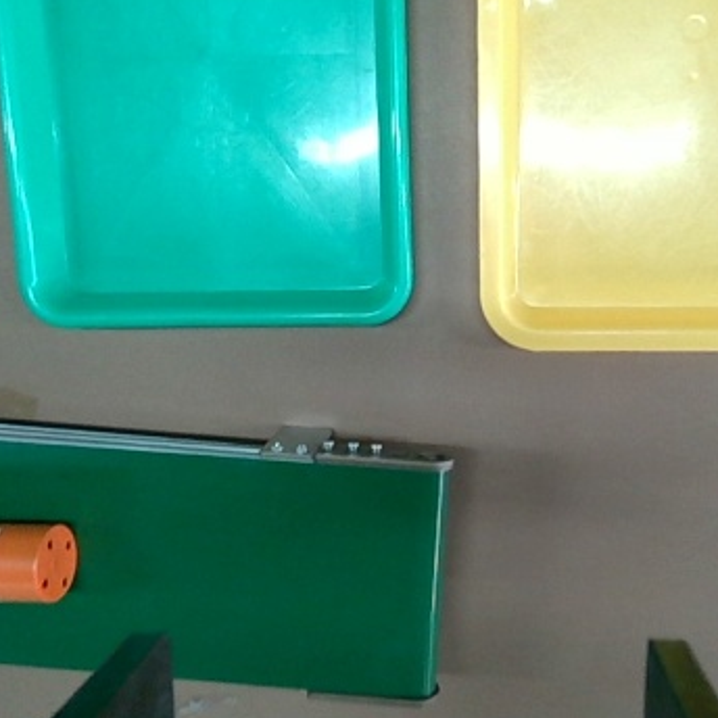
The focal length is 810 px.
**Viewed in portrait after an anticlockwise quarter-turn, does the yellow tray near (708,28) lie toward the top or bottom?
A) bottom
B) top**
B

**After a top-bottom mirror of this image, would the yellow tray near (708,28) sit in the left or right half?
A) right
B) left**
A

